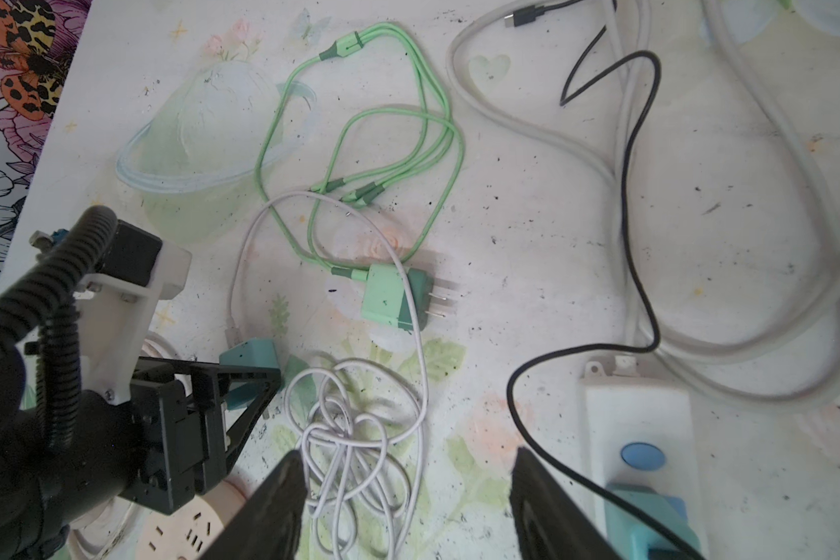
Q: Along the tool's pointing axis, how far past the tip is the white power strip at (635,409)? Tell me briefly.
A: Close to 7.2 centimetres.
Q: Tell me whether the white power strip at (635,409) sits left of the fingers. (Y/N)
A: N.
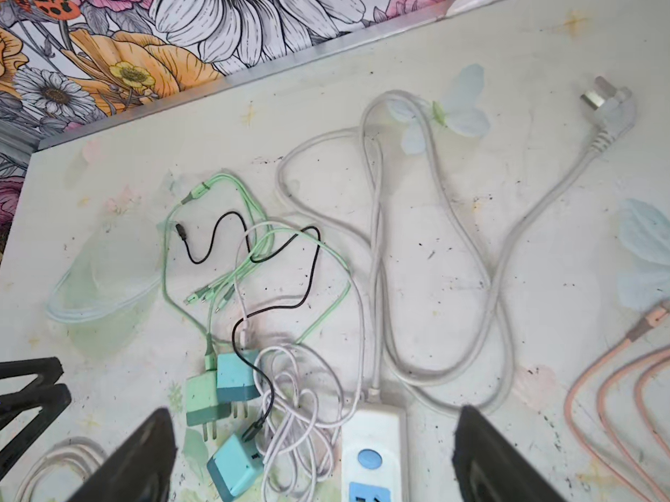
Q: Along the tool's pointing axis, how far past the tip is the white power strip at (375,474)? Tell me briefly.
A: Close to 11.0 centimetres.
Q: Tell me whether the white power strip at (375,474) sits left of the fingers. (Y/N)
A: N.
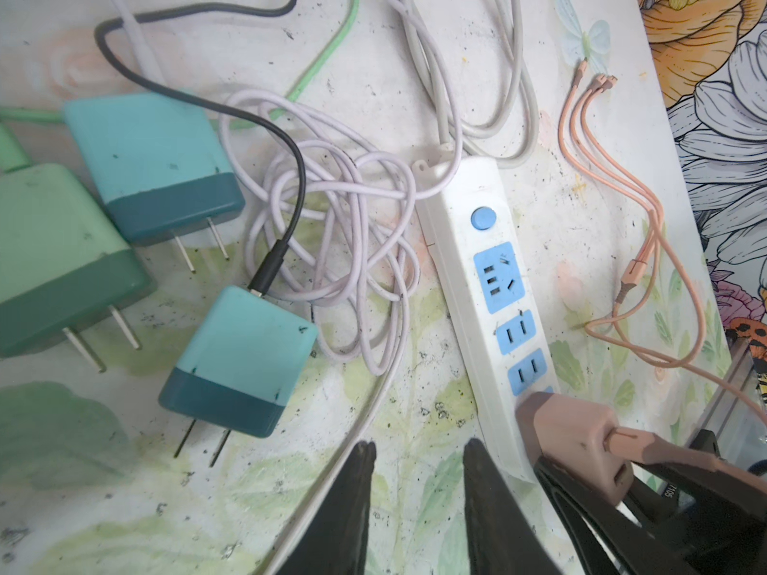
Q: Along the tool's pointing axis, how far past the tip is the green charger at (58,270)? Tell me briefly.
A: Close to 2.9 centimetres.
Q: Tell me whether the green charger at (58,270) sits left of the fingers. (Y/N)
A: Y.
